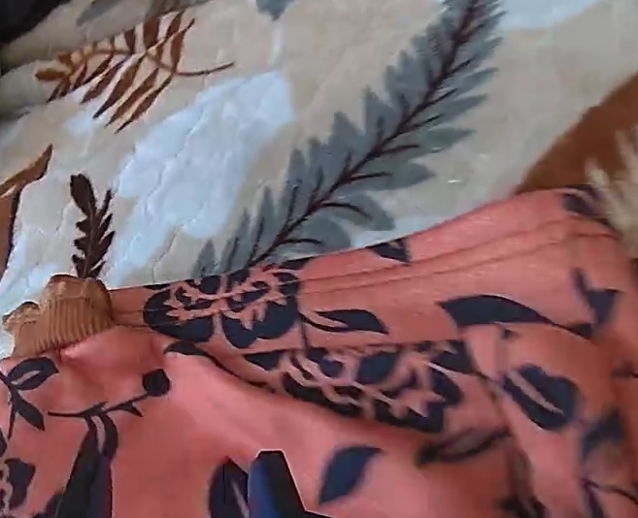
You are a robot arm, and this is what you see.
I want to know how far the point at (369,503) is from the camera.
The camera is 142 millimeters from the point at (369,503).
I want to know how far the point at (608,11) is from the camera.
The camera is 234 millimeters from the point at (608,11).
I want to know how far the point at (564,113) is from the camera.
The camera is 222 millimeters from the point at (564,113).
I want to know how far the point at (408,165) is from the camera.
The camera is 242 millimeters from the point at (408,165).
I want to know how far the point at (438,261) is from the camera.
The camera is 188 millimeters from the point at (438,261).
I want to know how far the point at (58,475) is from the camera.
The camera is 178 millimeters from the point at (58,475).
